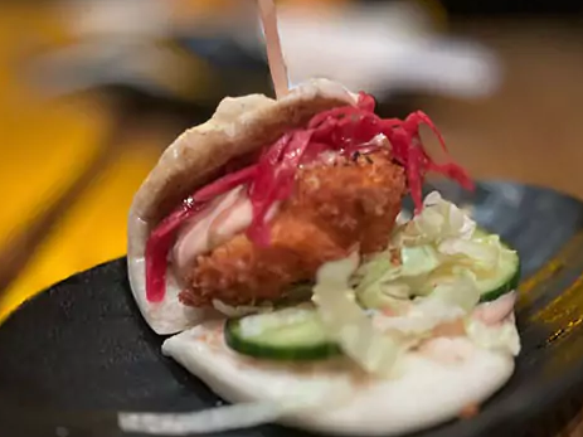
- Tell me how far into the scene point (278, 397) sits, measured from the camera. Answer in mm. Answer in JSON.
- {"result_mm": 398}
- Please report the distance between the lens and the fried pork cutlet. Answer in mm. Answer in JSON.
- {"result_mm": 425}
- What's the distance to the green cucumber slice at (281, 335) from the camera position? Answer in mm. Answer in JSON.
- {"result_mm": 412}
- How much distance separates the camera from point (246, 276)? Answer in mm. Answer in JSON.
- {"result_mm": 428}
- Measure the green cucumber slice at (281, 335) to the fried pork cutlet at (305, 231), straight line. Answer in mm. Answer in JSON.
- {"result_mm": 33}
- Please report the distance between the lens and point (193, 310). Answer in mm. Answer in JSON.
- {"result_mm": 454}
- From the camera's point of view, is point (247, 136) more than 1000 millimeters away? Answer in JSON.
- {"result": false}
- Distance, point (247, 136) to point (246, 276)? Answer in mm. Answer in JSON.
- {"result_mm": 43}
